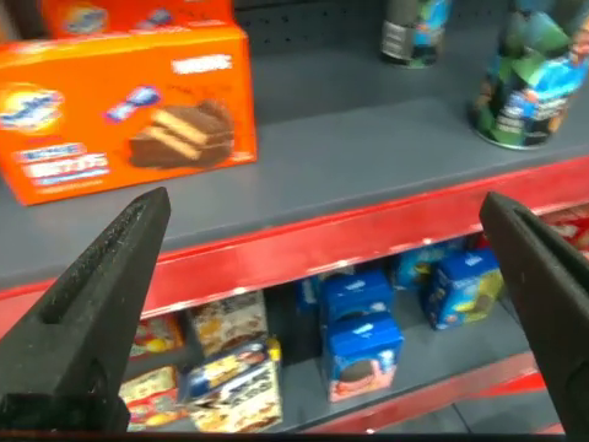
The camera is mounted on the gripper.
how far between the orange box at (122, 111) and point (422, 149)
Answer in meters. A rough figure will do. Just the number.
=> 0.24
Does the orange box at (122, 111) sit beyond the 0.2 metres mark from the camera?
=> Yes.
Which one's further back, point (449, 302) or point (422, 149)?
=> point (449, 302)
